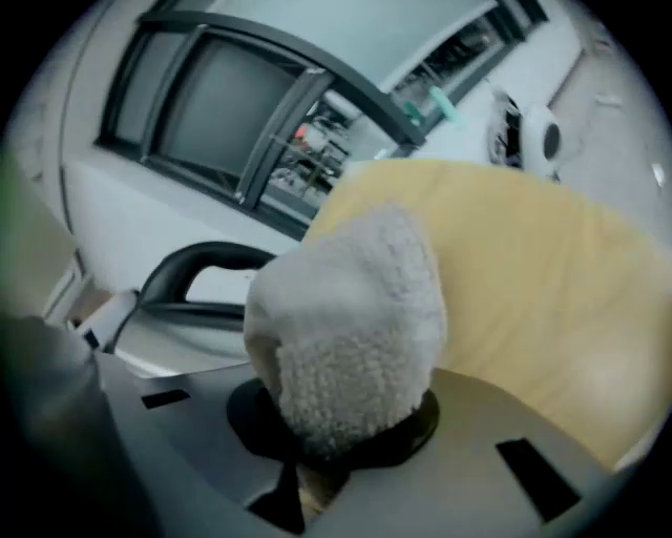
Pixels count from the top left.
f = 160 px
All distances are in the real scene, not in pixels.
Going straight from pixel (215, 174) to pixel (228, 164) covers 0.119 meters.
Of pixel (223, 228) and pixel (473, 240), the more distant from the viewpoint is pixel (223, 228).
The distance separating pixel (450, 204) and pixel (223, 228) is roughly 0.945 meters.
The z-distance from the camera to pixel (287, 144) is 0.693 meters.
